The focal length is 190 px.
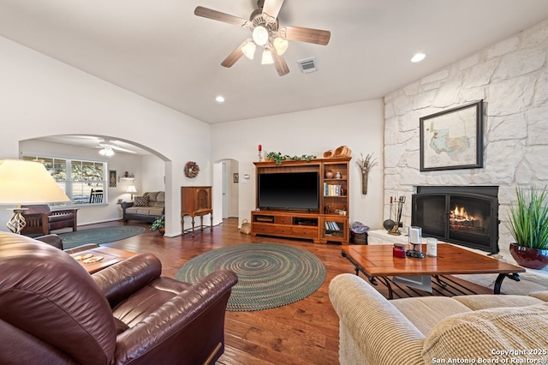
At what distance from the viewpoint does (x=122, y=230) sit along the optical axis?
189 inches

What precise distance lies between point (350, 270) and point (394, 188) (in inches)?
70.5

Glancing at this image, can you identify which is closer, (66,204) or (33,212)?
(33,212)

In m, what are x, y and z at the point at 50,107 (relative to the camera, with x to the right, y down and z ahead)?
(-2.79, -0.93, 2.36)

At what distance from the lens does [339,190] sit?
152 inches

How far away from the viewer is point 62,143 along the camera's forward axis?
530 centimetres

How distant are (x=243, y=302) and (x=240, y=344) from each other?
483mm

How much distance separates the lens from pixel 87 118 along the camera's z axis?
270cm

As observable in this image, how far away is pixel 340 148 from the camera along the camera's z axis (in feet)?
12.4

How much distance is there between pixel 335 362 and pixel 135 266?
5.09 ft

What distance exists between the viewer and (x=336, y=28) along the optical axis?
6.46 feet

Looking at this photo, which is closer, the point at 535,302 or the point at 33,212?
the point at 535,302

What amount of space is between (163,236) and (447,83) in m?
5.69

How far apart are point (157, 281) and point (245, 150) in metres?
3.73

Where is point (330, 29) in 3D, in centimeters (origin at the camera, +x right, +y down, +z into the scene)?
(59, -160, 198)

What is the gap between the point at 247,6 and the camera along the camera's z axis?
5.66 feet

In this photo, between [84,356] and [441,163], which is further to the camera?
[441,163]

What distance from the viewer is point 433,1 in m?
1.66

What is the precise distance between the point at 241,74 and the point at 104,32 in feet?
5.00

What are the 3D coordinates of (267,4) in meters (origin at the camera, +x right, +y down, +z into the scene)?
(-0.05, -1.38, 1.48)

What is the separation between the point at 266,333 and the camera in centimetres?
153

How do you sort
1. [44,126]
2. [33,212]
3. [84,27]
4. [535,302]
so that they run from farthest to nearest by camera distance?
[33,212], [44,126], [84,27], [535,302]

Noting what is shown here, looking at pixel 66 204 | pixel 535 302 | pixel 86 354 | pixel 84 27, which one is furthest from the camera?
pixel 66 204
